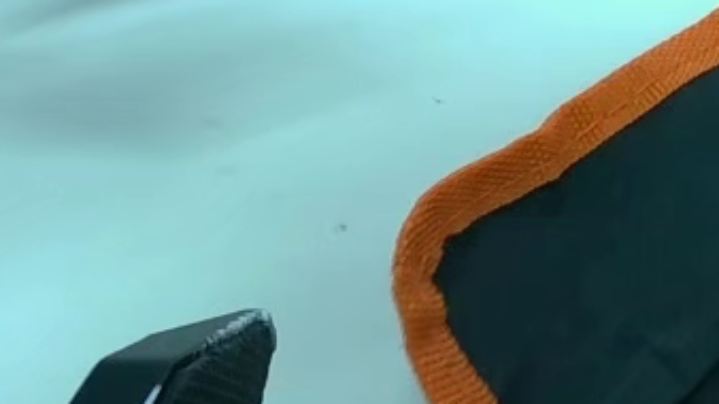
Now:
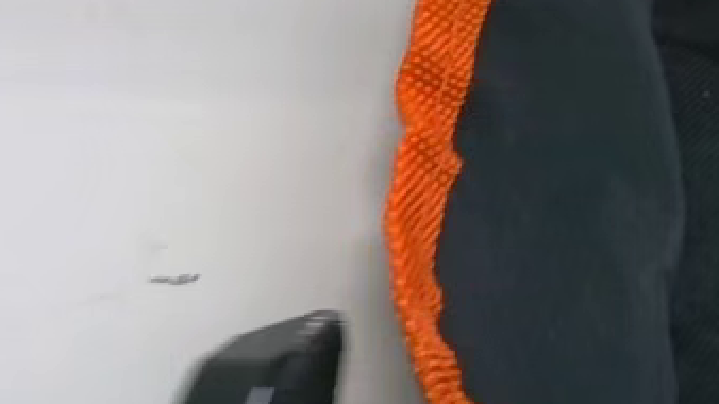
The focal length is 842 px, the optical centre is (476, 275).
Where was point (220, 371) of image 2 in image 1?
on the gripper
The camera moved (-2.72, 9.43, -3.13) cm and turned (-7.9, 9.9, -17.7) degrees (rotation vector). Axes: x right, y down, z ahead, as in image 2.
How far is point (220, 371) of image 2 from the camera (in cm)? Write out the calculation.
Same point in image 1: it moves with the camera, so can't triangulate
Estimated depth ≈ 7.8 cm
